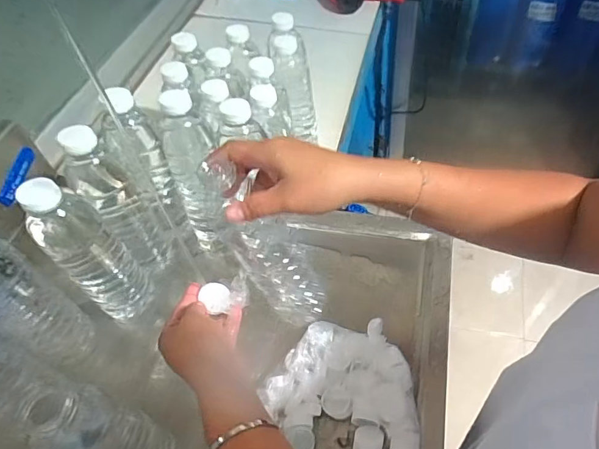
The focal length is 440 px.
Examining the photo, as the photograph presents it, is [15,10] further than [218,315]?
Yes

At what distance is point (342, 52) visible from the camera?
3.469 feet

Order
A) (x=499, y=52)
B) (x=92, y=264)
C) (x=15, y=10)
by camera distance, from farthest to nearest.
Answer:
(x=499, y=52)
(x=15, y=10)
(x=92, y=264)

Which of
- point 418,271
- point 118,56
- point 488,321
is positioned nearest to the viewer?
point 418,271

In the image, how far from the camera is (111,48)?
915mm

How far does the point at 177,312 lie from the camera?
17.11 inches

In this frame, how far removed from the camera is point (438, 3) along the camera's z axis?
2.008 metres

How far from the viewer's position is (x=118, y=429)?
36.7 cm

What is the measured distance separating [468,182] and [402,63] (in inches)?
46.48

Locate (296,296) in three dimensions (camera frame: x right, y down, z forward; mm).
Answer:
(-1, 82, 485)

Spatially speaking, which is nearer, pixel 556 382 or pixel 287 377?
pixel 556 382

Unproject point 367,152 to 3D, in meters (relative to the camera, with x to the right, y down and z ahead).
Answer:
(0.257, -0.254, 1.604)

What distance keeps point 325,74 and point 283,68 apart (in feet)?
1.433

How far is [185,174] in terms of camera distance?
56.5 centimetres

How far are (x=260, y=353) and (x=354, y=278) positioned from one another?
15.7 centimetres

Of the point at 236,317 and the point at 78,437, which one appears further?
the point at 236,317

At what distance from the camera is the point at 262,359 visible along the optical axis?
522 millimetres

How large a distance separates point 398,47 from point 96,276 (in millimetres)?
1204

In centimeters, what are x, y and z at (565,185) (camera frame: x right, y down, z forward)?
(24.9, -3.7, 37.8)

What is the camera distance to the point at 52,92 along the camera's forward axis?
80.1 centimetres

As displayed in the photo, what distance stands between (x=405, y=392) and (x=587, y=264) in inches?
9.00

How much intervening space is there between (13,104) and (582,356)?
31.01 inches

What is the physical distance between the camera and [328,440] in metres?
0.449
